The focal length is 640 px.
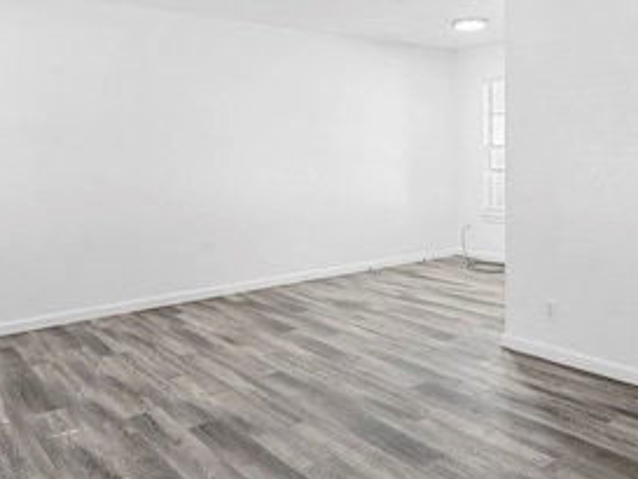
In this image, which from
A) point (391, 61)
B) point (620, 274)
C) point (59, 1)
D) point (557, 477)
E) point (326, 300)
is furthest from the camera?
point (391, 61)

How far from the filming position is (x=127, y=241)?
5.41 meters

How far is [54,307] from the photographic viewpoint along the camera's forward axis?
5.10 meters

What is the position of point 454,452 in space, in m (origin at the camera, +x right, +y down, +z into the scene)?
(0.60, 0.91, 2.92)

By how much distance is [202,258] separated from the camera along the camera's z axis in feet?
19.2

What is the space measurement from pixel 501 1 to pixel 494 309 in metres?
2.56

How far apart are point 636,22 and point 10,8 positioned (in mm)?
4253

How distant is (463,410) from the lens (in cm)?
335

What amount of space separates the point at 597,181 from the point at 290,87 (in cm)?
344

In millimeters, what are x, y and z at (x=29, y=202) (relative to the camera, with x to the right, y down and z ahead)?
(-2155, -307, 4879)

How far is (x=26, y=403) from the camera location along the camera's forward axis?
3.61m

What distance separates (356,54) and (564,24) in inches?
131

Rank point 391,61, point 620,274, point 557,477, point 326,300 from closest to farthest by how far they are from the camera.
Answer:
1. point 557,477
2. point 620,274
3. point 326,300
4. point 391,61

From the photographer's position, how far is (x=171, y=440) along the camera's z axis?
10.2 ft

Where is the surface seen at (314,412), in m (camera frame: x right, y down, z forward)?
(-0.02, 0.85, 3.38)

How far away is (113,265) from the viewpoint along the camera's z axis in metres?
5.36

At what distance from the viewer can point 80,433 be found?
10.6 feet

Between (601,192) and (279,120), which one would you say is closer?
(601,192)

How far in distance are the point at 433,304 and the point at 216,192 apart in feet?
7.16

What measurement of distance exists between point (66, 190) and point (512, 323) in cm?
345

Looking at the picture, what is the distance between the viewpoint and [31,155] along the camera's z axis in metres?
4.84

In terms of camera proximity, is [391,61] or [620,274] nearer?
[620,274]

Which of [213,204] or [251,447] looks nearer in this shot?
[251,447]
